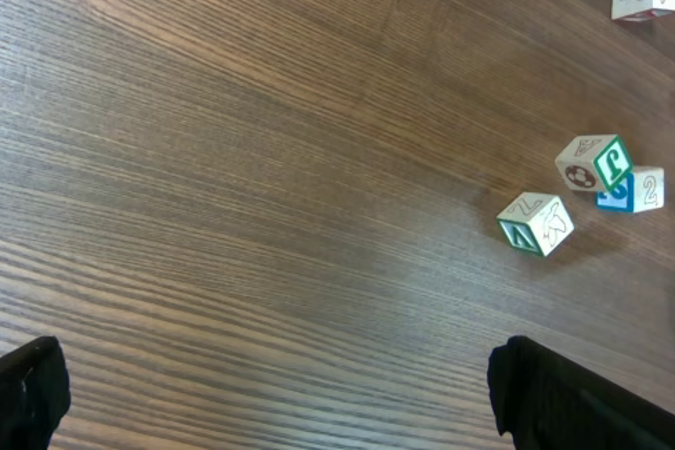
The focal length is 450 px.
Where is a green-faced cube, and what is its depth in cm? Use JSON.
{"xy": [594, 164], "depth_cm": 30.2}
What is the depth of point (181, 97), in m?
0.246
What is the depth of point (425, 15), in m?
0.286
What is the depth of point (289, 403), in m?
0.283
